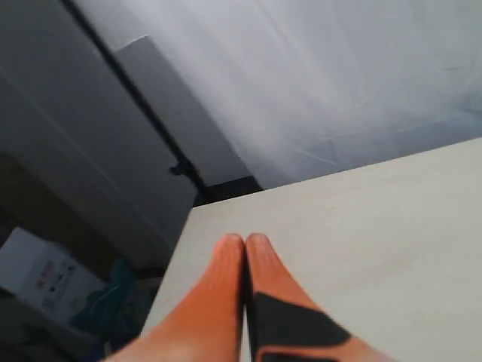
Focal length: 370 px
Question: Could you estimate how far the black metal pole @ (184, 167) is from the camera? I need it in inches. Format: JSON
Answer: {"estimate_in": 31.5}

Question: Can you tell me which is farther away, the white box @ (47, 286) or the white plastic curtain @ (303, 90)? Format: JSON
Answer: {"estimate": "white box"}

